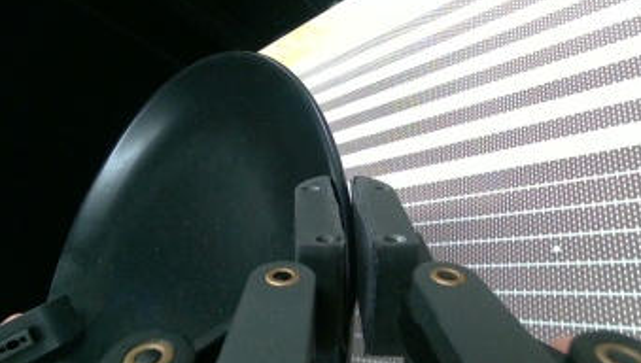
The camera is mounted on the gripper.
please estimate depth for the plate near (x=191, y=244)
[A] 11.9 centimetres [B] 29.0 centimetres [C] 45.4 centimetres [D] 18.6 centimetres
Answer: D
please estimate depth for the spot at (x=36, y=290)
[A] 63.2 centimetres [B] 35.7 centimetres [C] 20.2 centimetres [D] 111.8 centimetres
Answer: D
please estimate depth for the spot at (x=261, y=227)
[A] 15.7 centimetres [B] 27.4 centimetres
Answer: A
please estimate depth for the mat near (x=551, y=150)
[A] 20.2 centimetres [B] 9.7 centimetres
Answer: A
